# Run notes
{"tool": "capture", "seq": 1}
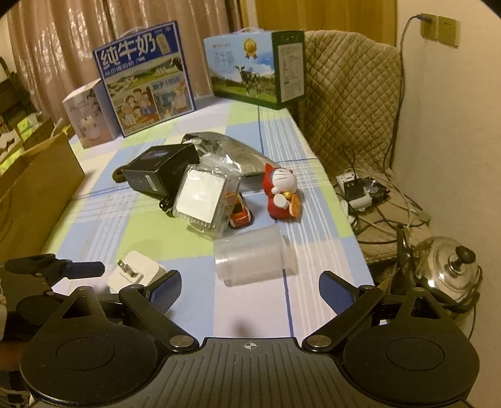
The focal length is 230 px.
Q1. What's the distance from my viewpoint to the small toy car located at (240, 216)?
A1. 11.4 in

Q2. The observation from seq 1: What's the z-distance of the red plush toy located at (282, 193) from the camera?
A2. 11.3 in

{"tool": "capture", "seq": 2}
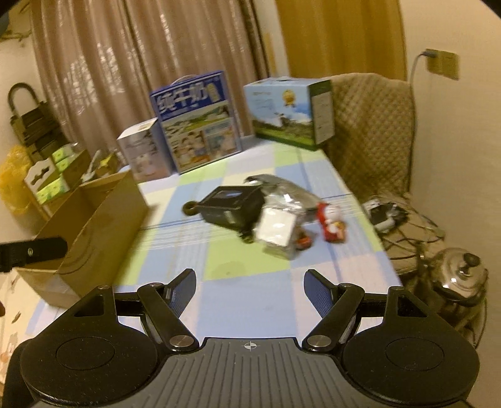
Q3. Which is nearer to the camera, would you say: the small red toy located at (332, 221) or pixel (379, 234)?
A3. the small red toy located at (332, 221)

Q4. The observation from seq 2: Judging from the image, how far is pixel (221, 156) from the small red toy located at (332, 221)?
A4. 18.8 in

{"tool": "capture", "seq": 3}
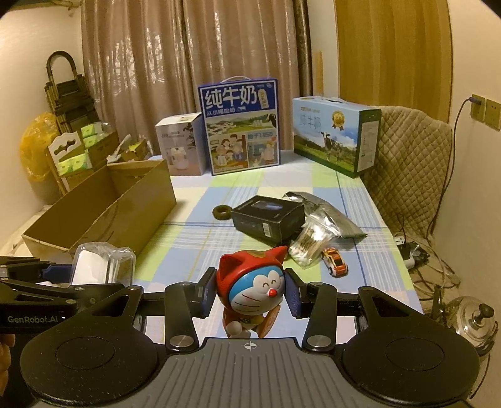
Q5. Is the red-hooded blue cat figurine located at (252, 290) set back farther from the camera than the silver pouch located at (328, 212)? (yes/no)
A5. no

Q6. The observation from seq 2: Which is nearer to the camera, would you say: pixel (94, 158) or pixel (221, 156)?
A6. pixel (221, 156)

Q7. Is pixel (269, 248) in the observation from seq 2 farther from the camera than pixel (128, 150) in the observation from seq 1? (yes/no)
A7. no

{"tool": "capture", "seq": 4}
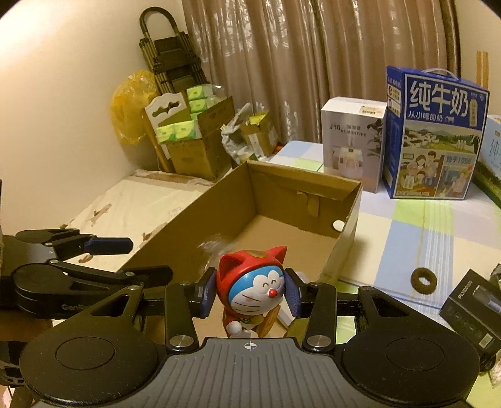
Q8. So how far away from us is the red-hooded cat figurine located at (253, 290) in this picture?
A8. 4.4 in

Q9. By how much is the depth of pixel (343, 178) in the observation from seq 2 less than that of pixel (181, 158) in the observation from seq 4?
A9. 13.7 in

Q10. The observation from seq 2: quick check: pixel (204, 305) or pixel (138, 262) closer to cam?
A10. pixel (204, 305)

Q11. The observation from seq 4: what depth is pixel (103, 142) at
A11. 50.7 in

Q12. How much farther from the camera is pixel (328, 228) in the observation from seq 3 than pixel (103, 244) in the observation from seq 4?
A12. 8.0 in

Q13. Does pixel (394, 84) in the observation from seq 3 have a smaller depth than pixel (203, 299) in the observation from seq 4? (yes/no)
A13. no

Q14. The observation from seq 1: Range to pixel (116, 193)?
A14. 15.4 in

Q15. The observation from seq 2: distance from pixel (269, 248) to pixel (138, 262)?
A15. 11.1 in

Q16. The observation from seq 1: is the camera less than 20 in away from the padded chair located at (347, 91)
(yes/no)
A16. no

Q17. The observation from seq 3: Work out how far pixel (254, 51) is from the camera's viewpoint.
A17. 51.4 in

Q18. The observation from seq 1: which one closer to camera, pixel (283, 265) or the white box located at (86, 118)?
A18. pixel (283, 265)

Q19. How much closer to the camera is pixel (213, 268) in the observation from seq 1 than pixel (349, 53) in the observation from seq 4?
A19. 31.7 in

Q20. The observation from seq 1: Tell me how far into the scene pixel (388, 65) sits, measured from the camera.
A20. 22.7 in

